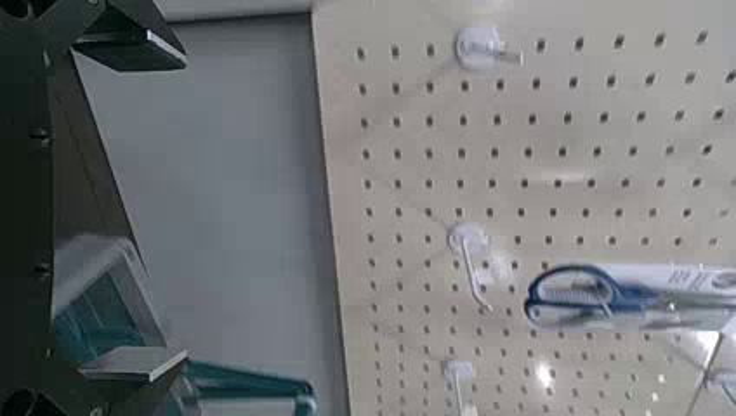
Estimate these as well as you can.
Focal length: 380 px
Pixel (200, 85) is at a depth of 36.7 cm.
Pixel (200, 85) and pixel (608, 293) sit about 39.9 cm from each other.
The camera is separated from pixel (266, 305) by 47.4 cm.
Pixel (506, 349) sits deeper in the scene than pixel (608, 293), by 14.5 cm.
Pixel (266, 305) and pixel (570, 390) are 37.7 cm apart.
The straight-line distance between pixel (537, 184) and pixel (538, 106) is 7.0 cm.
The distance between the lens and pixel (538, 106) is 31.5 cm.
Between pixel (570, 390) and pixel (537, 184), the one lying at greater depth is pixel (570, 390).
